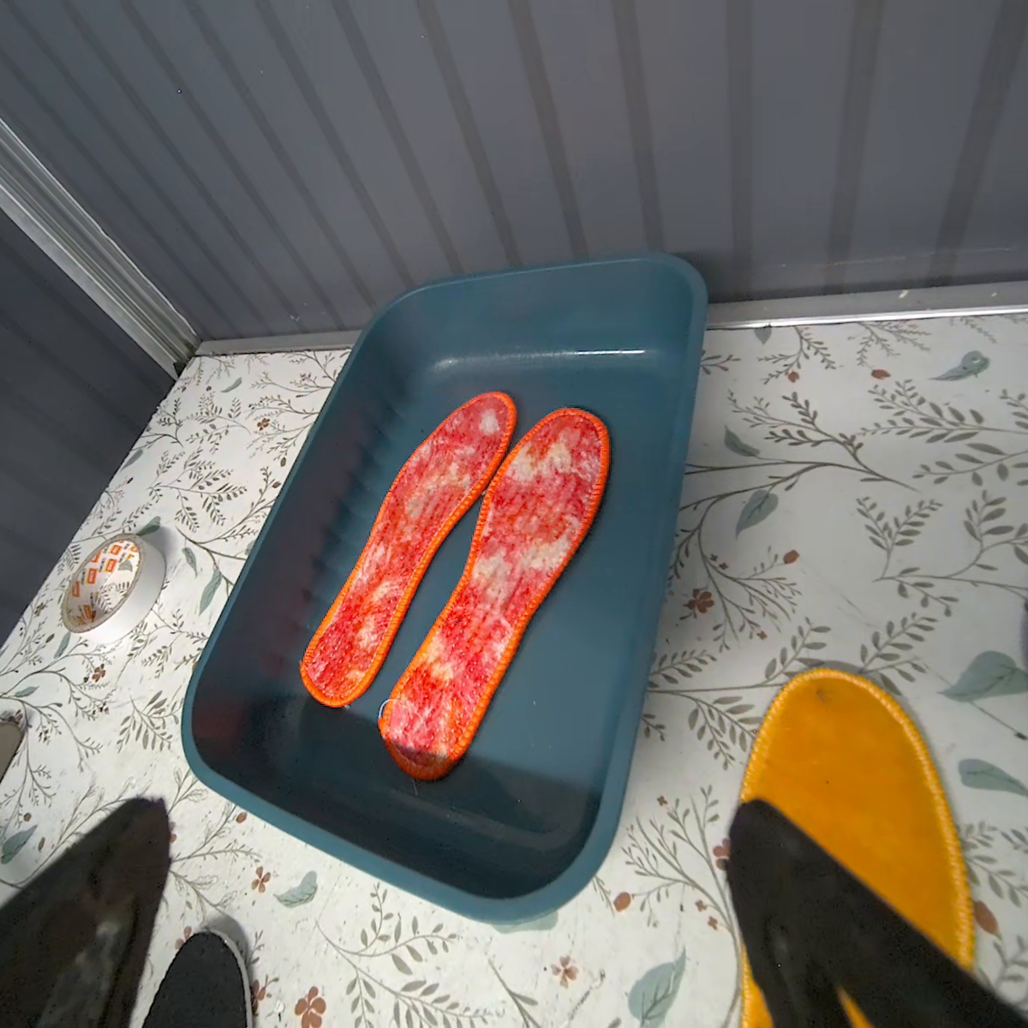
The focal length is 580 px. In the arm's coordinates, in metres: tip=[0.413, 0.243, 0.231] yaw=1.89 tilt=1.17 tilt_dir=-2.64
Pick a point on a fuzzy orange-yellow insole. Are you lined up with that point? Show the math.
Fuzzy orange-yellow insole: pixel (846, 765)
Going straight down, the gripper lands at: (644, 938)
Error right in the picture ≈ 0.097 m
Error up in the picture ≈ 0.055 m
Picture right, in the arm's axes = (cos(yaw), sin(yaw)) = (cos(1.89), sin(1.89)) = (-0.314, 0.949)
Picture up, in the arm's axes = (-sin(yaw), cos(yaw)) = (-0.949, -0.314)
Move = error right × picture right + error up × picture up = 0.097 × (-0.314, 0.949) + 0.055 × (-0.949, -0.314) = (-0.083, 0.075) m
Goal = tip + move = (0.413, 0.243) + (-0.083, 0.075) = (0.330, 0.318) m
Distance to move = √((-0.083)² + 0.075²) = 0.112 m
Lined up (within 0.02 m)? 0.112 ≥ 0.02, so no
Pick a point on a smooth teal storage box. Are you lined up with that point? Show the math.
Smooth teal storage box: pixel (544, 356)
Going straight down, the gripper lands at: (644, 938)
Error right in the picture ≈ -0.006 m
Error up in the picture ≈ 0.336 m
Picture right, in the arm's axes = (cos(yaw), sin(yaw)) = (cos(1.89), sin(1.89)) = (-0.314, 0.949)
Picture up, in the arm's axes = (-sin(yaw), cos(yaw)) = (-0.949, -0.314)
Move = error right × picture right + error up × picture up = -0.006 × (-0.314, 0.949) + 0.336 × (-0.949, -0.314) = (-0.317, -0.111) m
Goal = tip + move = (0.413, 0.243) + (-0.317, -0.111) = (0.096, 0.132) m
Distance to move = √((-0.317)² + (-0.111)²) = 0.336 m
Lined up (within 0.02 m)? 0.336 ≥ 0.02, so no
